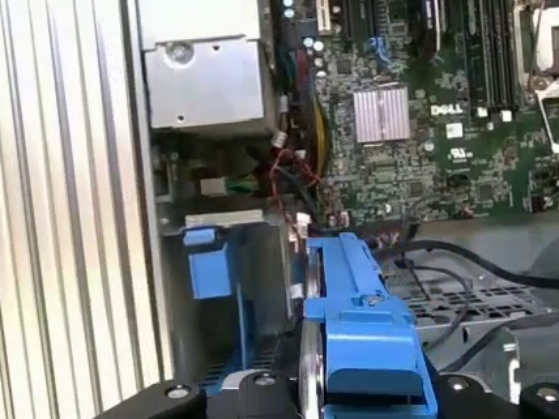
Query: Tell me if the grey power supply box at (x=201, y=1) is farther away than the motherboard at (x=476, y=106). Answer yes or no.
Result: No.
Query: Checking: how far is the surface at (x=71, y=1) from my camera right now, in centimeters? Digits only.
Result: 45.8
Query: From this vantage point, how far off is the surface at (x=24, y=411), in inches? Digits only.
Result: 19.0
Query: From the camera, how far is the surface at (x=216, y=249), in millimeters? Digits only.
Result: 305
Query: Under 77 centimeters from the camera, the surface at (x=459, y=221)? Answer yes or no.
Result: Yes.
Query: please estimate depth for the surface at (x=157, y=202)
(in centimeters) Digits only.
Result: 30.3
